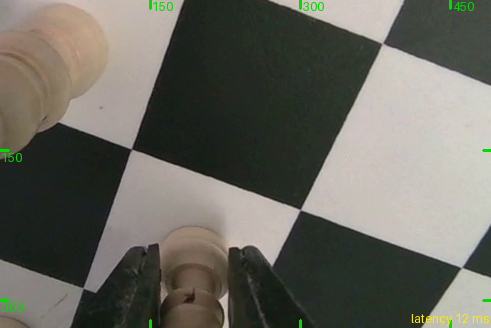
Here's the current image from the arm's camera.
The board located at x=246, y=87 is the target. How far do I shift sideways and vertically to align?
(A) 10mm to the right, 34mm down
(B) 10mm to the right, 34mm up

(B) 10mm to the right, 34mm up

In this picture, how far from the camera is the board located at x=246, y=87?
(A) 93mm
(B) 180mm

(A) 93mm

